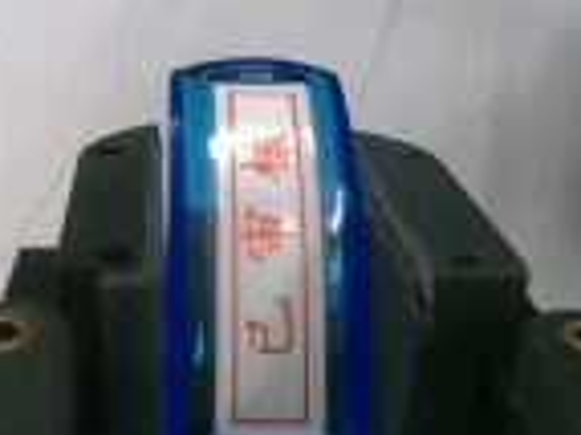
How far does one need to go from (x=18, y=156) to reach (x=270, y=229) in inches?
9.02

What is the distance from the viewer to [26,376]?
71mm

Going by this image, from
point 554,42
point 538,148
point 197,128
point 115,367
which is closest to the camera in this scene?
point 115,367

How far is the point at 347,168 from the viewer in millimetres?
106

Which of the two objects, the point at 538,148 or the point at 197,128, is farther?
the point at 538,148

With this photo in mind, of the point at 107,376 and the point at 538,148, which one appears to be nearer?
the point at 107,376

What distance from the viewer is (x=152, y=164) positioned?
0.106 m

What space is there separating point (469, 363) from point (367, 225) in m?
0.022

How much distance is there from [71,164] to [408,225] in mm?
236

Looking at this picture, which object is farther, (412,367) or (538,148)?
(538,148)

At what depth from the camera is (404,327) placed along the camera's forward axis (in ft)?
0.299

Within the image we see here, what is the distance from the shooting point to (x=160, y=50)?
0.366m

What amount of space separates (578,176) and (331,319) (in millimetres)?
296

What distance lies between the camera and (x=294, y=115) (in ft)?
0.355

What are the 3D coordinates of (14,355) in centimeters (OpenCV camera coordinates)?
(-2.4, 1.2, 7.3)

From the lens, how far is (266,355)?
0.098 meters

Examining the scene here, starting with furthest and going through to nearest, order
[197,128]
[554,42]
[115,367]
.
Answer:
[554,42], [197,128], [115,367]

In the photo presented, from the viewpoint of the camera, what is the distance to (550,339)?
8.2cm

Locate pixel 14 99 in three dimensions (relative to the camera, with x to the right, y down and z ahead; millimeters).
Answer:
(-105, -45, 328)

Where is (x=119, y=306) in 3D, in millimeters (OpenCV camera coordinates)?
(-17, 9, 84)

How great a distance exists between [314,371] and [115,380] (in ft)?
0.078

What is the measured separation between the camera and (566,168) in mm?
375

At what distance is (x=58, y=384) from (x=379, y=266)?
0.042 meters
